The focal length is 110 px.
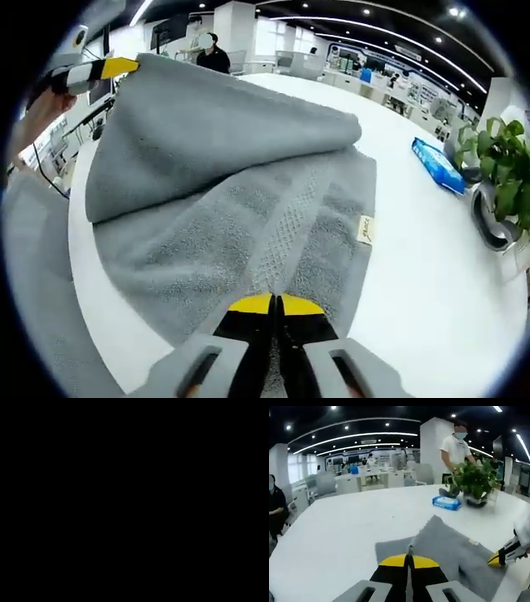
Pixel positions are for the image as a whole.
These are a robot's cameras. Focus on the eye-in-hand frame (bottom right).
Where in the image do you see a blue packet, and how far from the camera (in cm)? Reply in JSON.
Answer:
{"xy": [446, 502], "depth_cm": 60.4}

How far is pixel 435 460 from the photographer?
3.229 m

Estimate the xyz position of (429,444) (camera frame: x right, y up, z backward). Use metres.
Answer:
(1.016, 2.124, -3.360)

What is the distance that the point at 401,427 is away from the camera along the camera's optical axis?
13.539 ft

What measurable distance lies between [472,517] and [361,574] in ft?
1.877

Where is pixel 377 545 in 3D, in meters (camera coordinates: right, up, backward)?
(-0.074, -0.138, -0.344)

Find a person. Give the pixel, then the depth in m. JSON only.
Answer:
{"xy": [456, 444], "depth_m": 1.348}

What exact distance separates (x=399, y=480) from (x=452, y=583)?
2.848 m

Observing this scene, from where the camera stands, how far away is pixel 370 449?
213.79 inches

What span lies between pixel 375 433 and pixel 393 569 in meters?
5.448

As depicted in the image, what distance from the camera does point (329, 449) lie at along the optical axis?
183.75 inches

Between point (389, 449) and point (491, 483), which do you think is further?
point (389, 449)

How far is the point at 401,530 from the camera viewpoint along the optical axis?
1.377 feet

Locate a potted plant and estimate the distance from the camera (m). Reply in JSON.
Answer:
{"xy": [476, 483], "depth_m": 0.521}

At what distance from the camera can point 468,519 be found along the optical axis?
47.0 centimetres

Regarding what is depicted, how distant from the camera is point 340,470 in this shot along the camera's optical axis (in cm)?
480.0

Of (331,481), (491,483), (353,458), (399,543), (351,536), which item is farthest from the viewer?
(353,458)

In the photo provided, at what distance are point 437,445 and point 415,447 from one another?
313.8cm

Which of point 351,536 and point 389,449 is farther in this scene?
point 389,449

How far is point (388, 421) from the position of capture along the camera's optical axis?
3.361 m
